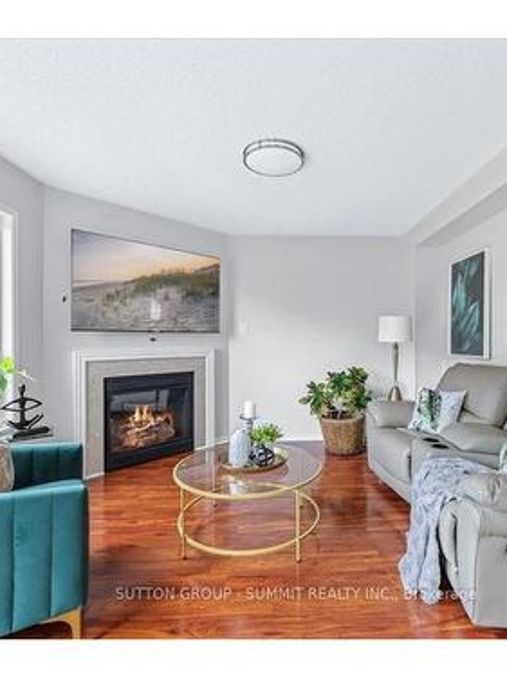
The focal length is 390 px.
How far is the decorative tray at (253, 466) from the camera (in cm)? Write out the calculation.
Opposite edges: (224, 471), (285, 455)
True span ≈ 35.0 cm
Apparent span = √((285 - 224)² + (471 - 455)²) = 63 px
Depth = focal length × true span / apparent span = 390 × 35.0 / 63 = 216.7 cm
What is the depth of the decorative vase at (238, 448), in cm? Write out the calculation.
Opposite edges: (241, 427), (239, 468)
True span ≈ 22.5 cm
Apparent span = √((241 - 239)² + (468 - 427)²) = 41 px
Depth = focal length × true span / apparent span = 390 × 22.5 / 41 = 214.0 cm
